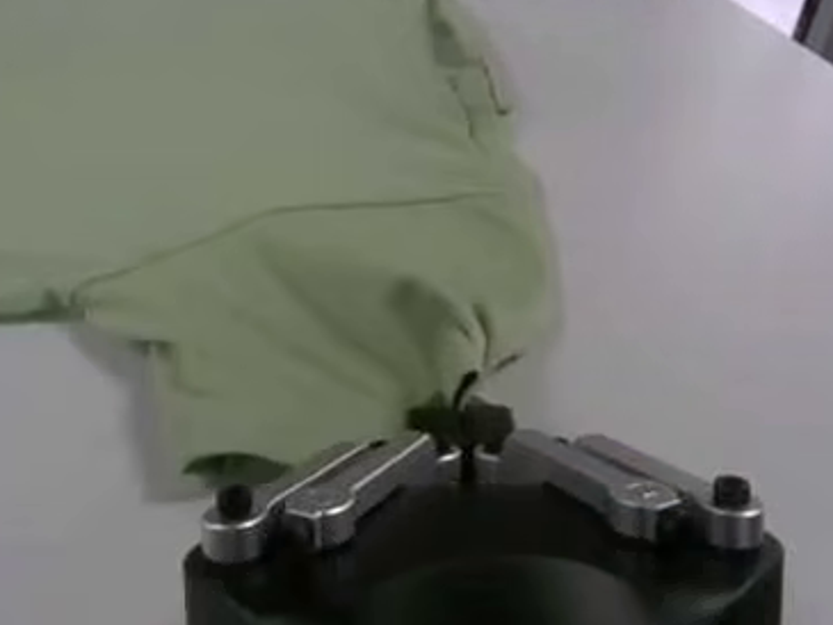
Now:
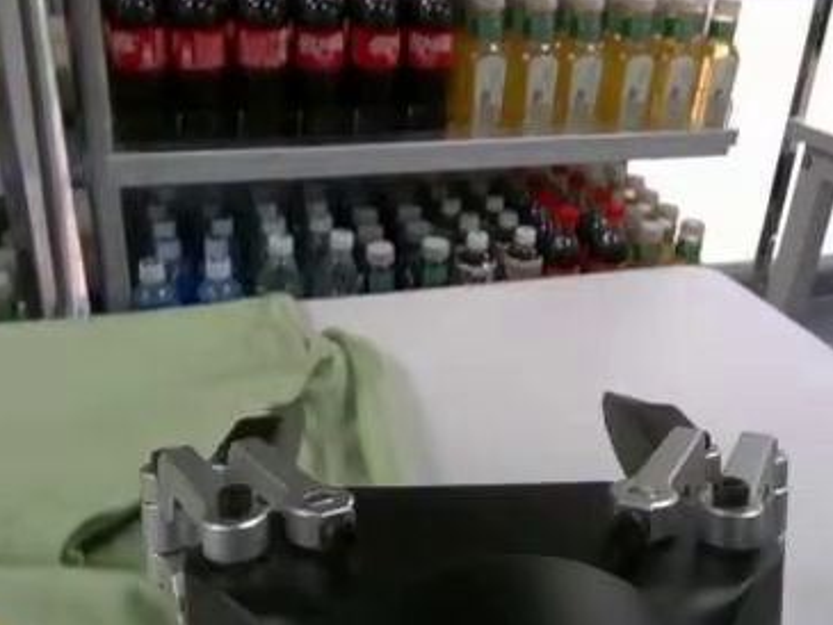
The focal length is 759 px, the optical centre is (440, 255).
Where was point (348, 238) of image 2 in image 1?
hidden
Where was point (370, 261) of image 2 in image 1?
hidden
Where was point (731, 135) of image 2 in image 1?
out of view
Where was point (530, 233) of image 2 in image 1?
hidden
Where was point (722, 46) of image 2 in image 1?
out of view
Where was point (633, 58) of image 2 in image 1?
out of view
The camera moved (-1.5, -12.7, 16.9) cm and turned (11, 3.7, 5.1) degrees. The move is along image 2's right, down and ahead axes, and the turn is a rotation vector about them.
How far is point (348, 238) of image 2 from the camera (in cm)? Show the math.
In image 1: hidden, so can't triangulate
Depth ≈ 101.6 cm
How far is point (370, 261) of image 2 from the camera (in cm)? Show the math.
In image 1: hidden, so can't triangulate
Depth ≈ 102.6 cm
